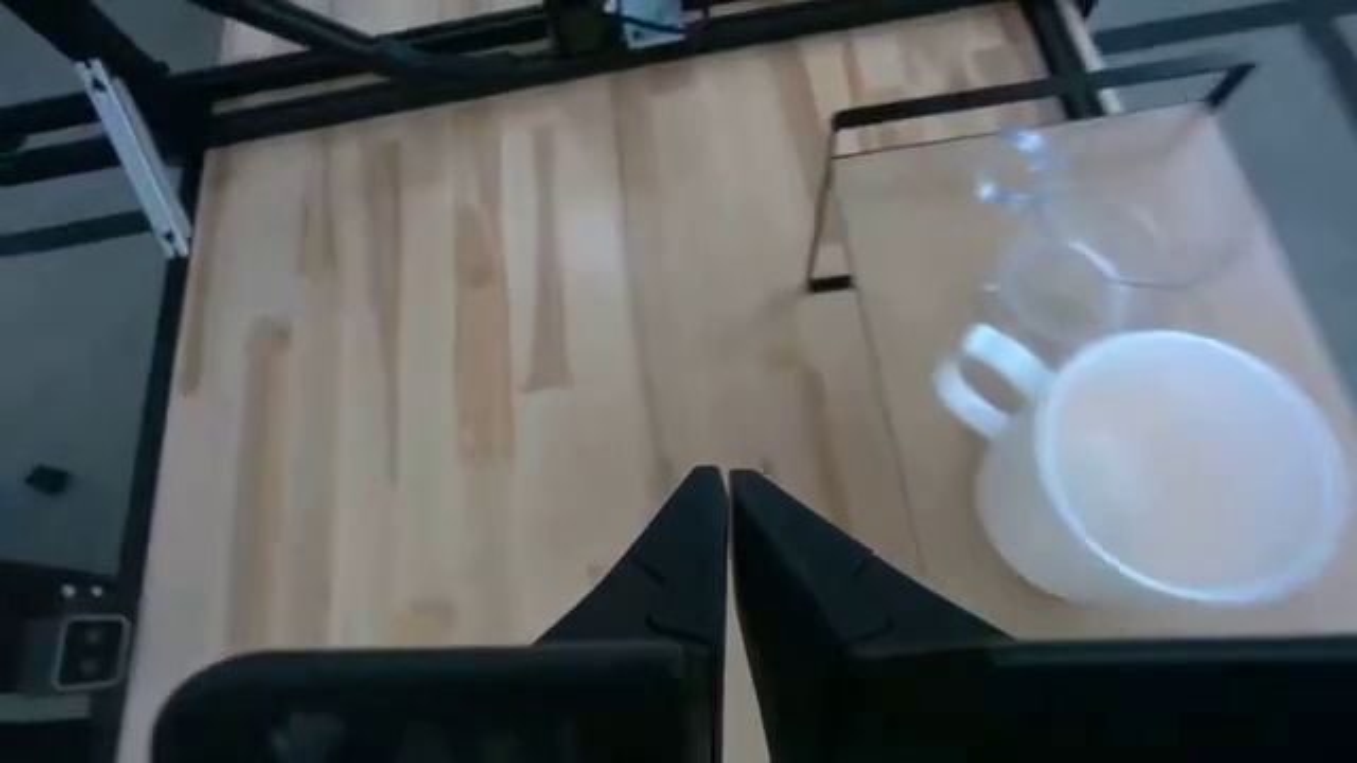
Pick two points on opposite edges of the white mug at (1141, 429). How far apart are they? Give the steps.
Real size ≈ 8.8 cm
Edge pixels: (1136, 602), (1145, 333)
Apparent size = √((1145 - 1136)² + (602 - 333)²) = 269 px
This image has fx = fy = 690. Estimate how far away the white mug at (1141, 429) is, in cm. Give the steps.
Distance from the camera = focal length · real size / apparent size = 690 · 8.8 / 269 = 22.6 cm
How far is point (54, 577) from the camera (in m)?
0.470
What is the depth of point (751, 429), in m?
0.475
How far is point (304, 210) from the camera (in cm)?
57.7
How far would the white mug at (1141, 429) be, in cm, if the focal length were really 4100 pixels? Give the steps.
Distance from the camera = focal length · real size / apparent size = 4100 · 8.8 / 269 = 134.1 cm
